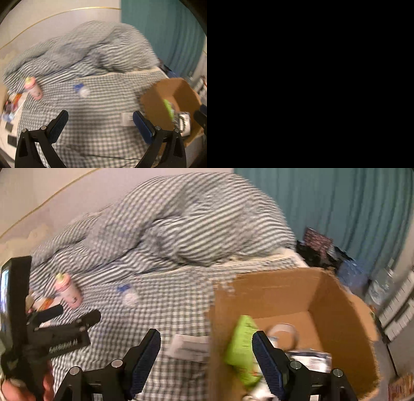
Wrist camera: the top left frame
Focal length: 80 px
Q: Tell me the distance from the camera to the spot at pixel (x=164, y=67). (Unit: inches)
A: 63 inches
Q: What depth does the camera see the flat white packet @ (x=126, y=119) at, in inches?
A: 13 inches
Q: Estimate how far the box @ (x=168, y=97) lies from the spot at pixel (x=116, y=78) in the physical scene. (Unit: inches)
A: 14 inches
